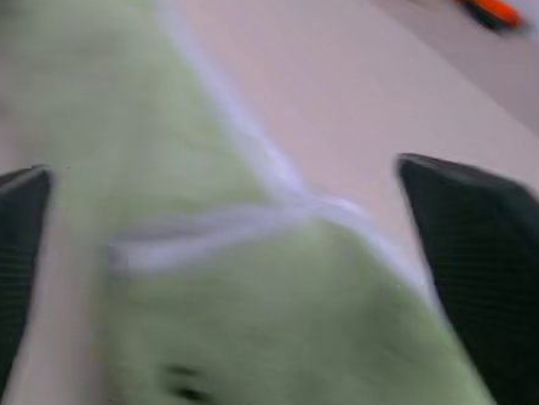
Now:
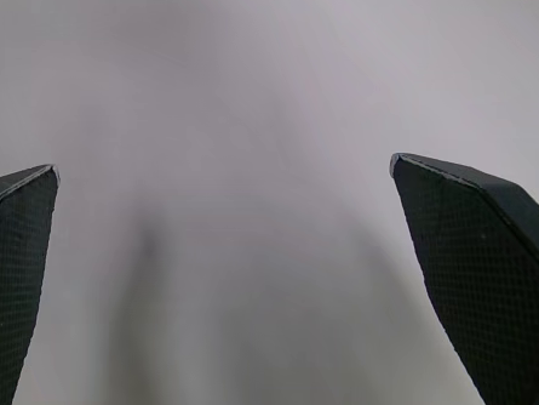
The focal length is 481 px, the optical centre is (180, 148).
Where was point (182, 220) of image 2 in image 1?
out of view
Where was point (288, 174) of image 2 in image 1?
[86, 176]
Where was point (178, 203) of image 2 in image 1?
out of view
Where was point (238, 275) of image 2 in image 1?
hidden
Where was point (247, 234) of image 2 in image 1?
hidden
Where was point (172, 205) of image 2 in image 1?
out of view
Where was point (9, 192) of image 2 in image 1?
on the gripper
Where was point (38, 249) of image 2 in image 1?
on the gripper
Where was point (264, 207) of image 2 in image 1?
[58, 210]
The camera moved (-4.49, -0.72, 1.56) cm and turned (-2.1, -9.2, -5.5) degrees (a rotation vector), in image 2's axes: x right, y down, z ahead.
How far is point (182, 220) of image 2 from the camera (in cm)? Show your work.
Match in image 1: out of view, so can't triangulate
Estimated depth ≈ 15.1 cm
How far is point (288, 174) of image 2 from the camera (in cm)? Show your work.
Match in image 1: (86, 176)
Lens distortion: small
Without the rotation = (86, 176) rotated by (2.1, 9.2, 5.5) degrees = (163, 153)
Parallax in x = 163 − 288 = -125 px
Pixels from centre = 163 − 180 = -17 px
Depth = (focal length × move right − pixels from centre × move ahead) / parallax = (481 × (-4.49) − (-17) × 1.56) / (-125) = (-2159.69 − (-26.52)) / (-125) = -2133.17 / (-125) = 17.1 cm
